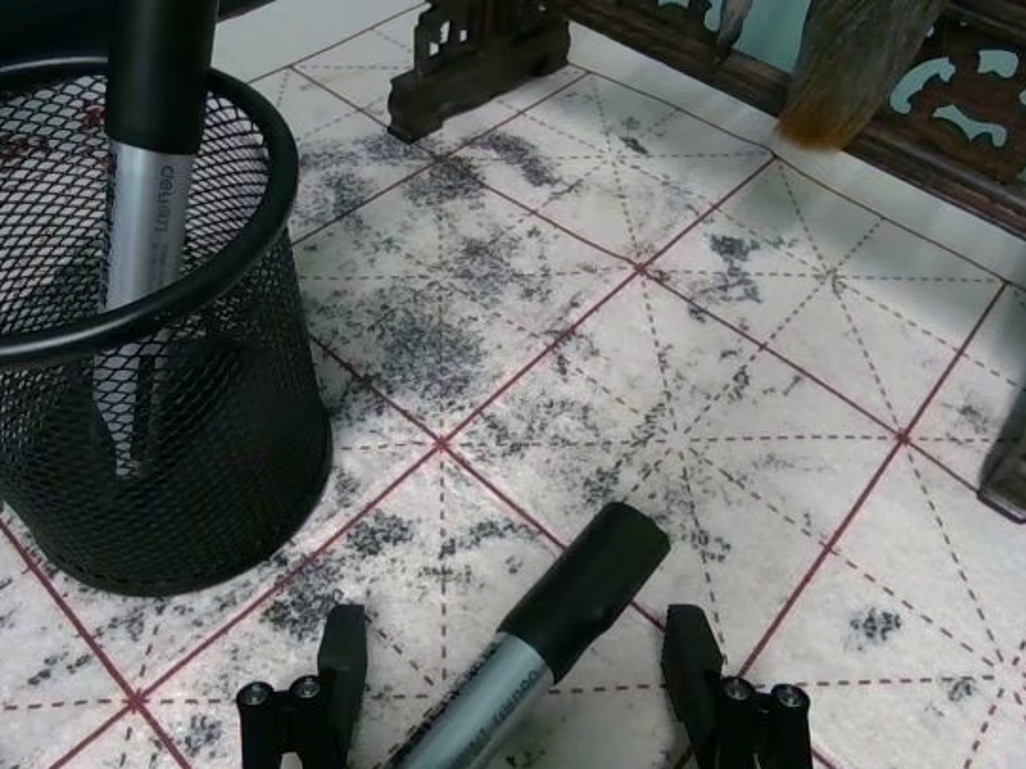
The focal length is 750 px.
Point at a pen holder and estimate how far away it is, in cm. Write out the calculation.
Location: (21, 165)
Endpoints: (66, 60), (128, 591)
Apparent span = √((128 - 66)² + (591 - 60)²) = 535 px
Physical span ≈ 12.7 cm
Distance = focal length × physical span / apparent span = 750 × 12.7 / 535 = 17.8 cm
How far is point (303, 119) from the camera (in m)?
0.318
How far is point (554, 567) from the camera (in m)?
0.185
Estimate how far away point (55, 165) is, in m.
0.189
